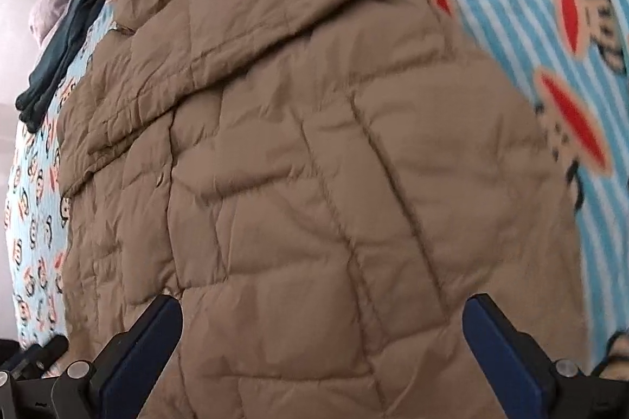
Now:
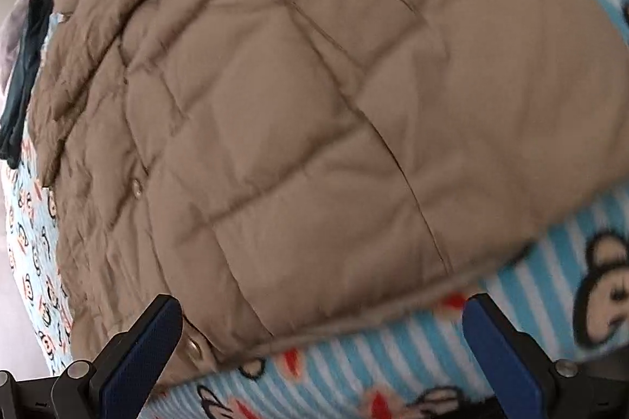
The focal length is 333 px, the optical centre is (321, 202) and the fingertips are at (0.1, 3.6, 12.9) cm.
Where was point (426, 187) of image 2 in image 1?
out of view
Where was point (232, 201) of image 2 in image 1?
[258, 373]
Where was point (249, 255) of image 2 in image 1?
[261, 408]
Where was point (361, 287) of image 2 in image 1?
out of view
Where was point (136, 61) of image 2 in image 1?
[187, 177]
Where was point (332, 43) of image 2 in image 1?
[372, 307]
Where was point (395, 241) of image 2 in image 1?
out of view
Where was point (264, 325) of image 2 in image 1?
out of view
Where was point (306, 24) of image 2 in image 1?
[357, 276]
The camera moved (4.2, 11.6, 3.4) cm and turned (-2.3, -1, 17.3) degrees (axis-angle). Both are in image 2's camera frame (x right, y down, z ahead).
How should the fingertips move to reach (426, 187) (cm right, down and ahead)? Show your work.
In image 1: out of view, so can't triangulate
Depth by eye ~ 13.6 cm
Right of the camera = (x - centre x) * depth / focal length = (426 - 321) * 13.6 / 333 = 4.3 cm
Down from the camera = (y - centre y) * depth / focal length = (187 - 202) * 13.6 / 333 = -0.6 cm
From the fingertips = (right, down, depth) - fingertips = (4.3, -0.6, 13.6) - (0.1, 3.6, 12.9) = (4.2, -4.2, 0.7) cm
If I closed now, would that point be between the fingertips? no
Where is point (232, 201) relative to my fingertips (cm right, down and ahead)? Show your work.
In image 1: (258, 373)
Lens distortion: too large to triangulate
Depth by eye ~ 17.2 cm
Right of the camera = (x - centre x) * depth / focal length = (232 - 321) * 17.2 / 333 = -4.6 cm
Down from the camera = (y - centre y) * depth / focal length = (201 - 202) * 17.2 / 333 = -0.1 cm
From the fingertips = (right, down, depth) - fingertips = (-4.6, -0.1, 17.2) - (0.1, 3.6, 12.9) = (-4.7, -3.7, 4.3) cm
If I closed now, would that point be between the fingertips? no
